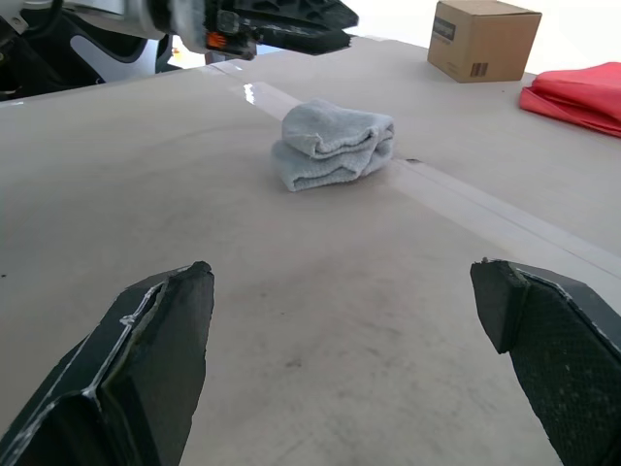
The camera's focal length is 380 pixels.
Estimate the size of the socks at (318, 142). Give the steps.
Actual size ≈ 11.5 cm
Opposite edges: (272, 151), (394, 130)
Size in pixels = √((394 - 272)² + (151 - 130)²) = 124 px
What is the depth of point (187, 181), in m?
0.344
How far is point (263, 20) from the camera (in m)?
0.222
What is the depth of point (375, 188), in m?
0.326
